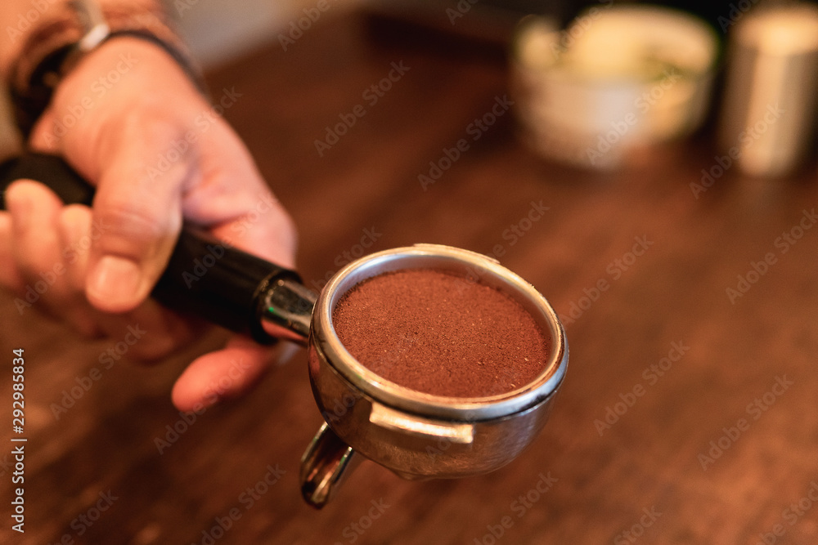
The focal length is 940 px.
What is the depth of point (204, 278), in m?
0.303
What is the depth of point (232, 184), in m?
0.381
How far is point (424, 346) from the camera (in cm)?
25.3
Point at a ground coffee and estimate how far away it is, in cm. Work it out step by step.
Position in the image: (440, 334)
Endpoints: (334, 310), (546, 357)
Size in pixels = sqrt((546 - 334)^2 + (357 - 310)^2) = 217 px
True size: about 6.0 cm
Distance = focal length * true size / size in pixels = 940 * 6.0 / 217 = 26.0 cm
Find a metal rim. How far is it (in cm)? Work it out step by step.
Position in the image: (423, 399)
Endpoints: (315, 306), (565, 364)
Size in pixels = sqrt((565 - 315)^2 + (364 - 306)^2) = 257 px
True size: about 6.7 cm
Distance = focal length * true size / size in pixels = 940 * 6.7 / 257 = 24.5 cm
